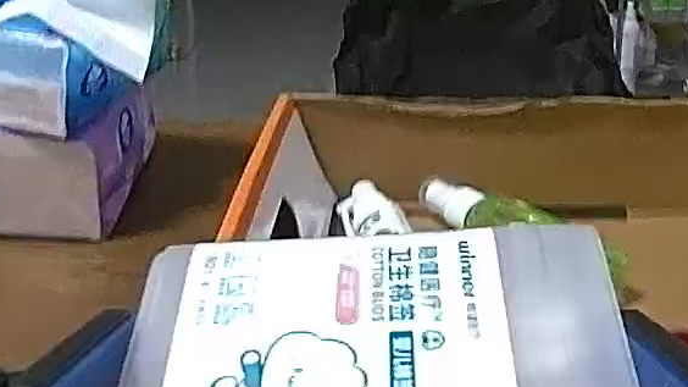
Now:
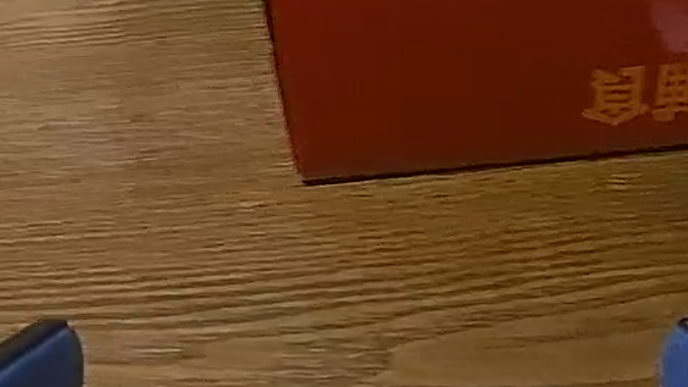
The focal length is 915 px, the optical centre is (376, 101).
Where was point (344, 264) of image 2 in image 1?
out of view
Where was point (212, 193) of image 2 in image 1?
out of view
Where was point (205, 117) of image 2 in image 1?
out of view
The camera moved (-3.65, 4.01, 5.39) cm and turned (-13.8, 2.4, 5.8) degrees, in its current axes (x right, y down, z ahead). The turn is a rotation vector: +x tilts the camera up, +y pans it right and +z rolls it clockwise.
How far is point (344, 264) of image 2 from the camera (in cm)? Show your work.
In image 1: out of view, so can't triangulate
Estimated depth ≈ 24.5 cm
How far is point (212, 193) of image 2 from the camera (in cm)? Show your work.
In image 1: out of view, so can't triangulate
Estimated depth ≈ 27.5 cm
